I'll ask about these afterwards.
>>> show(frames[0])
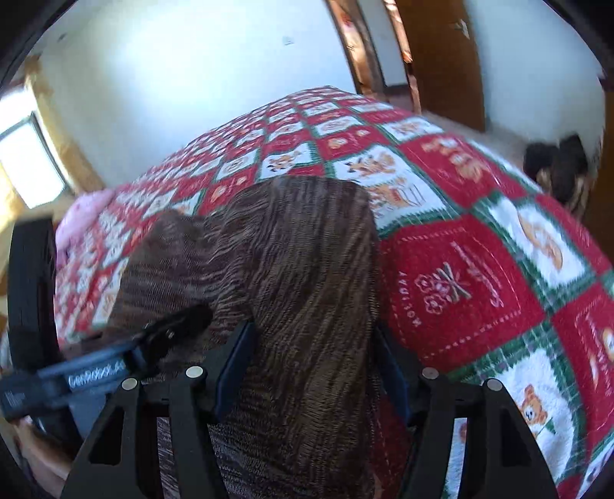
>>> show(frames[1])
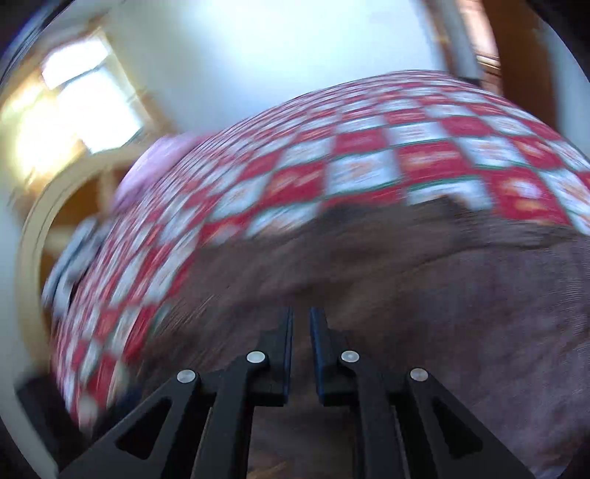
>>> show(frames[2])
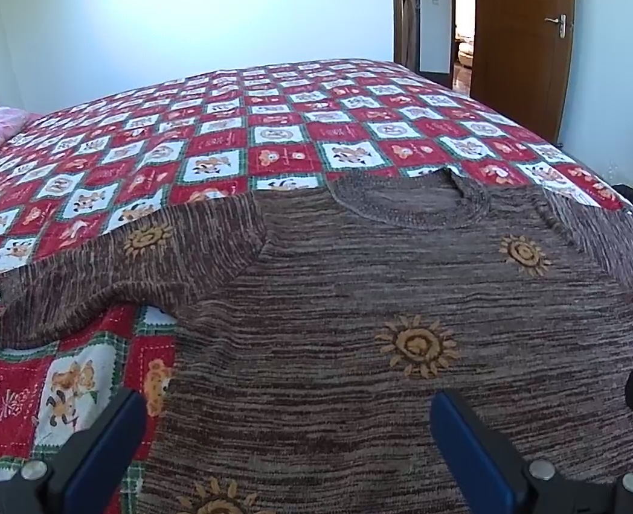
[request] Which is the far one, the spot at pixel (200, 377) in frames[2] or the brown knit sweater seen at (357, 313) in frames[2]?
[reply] the brown knit sweater seen at (357, 313) in frames[2]
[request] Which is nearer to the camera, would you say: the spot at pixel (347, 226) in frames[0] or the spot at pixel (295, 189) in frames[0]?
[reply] the spot at pixel (347, 226) in frames[0]
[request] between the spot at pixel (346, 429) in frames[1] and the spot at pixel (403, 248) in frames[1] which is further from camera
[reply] the spot at pixel (403, 248) in frames[1]
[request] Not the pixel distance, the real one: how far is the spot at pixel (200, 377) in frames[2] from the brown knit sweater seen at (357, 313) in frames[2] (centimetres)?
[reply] approx. 11.9 cm
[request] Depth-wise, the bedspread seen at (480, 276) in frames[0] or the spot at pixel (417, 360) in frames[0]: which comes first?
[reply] the spot at pixel (417, 360) in frames[0]
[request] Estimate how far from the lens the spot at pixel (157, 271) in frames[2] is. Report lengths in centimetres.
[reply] approx. 30.0 cm
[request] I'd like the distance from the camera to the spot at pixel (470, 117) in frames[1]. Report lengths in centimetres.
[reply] approx. 25.6 cm
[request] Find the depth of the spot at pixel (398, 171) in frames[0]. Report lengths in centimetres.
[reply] approx. 20.4 cm
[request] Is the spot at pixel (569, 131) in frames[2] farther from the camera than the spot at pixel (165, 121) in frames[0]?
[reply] yes
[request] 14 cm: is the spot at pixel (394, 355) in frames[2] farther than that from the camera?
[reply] yes
